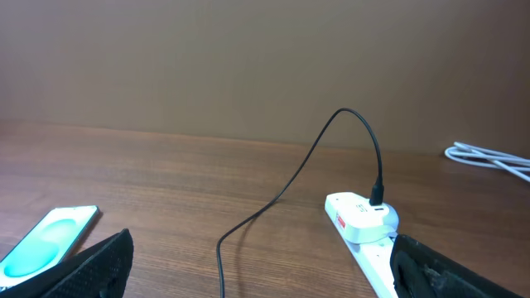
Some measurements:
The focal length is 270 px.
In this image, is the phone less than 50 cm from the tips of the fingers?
yep
